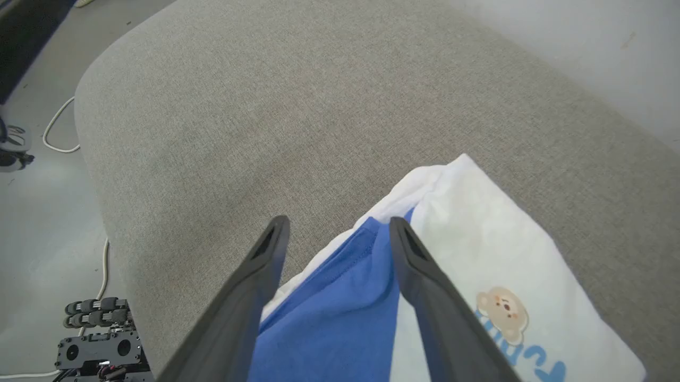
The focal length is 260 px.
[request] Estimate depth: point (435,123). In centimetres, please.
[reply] 23.0 centimetres
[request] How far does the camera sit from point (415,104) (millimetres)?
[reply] 240 millimetres
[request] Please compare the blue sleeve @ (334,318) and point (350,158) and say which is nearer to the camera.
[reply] the blue sleeve @ (334,318)
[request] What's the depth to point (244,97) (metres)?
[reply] 0.278 metres
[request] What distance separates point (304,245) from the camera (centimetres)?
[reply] 20.8 centimetres
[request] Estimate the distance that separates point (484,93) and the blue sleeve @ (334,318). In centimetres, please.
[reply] 23.2 centimetres
